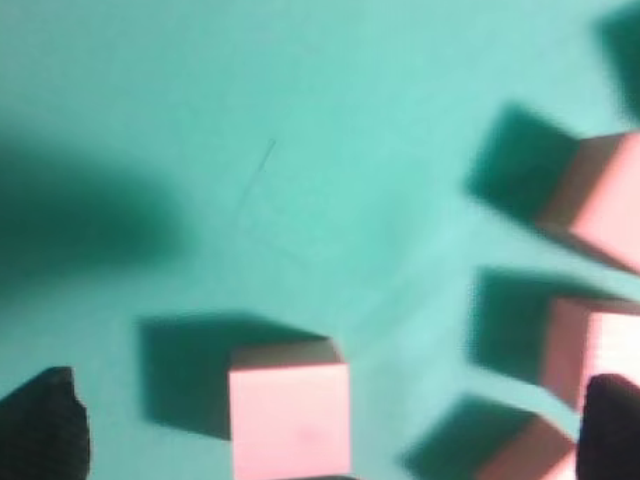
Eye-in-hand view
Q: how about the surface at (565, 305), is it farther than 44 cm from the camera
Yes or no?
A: no
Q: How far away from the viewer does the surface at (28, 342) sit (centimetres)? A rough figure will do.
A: 20 cm
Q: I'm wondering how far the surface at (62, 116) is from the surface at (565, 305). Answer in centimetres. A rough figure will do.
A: 16 cm
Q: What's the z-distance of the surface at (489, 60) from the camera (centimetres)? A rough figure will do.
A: 20 cm
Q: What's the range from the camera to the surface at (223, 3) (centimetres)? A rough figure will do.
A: 19 cm
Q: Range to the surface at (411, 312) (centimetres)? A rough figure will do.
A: 21 cm
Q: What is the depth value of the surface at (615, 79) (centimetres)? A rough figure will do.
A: 21 cm
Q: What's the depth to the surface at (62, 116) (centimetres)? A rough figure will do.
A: 20 cm
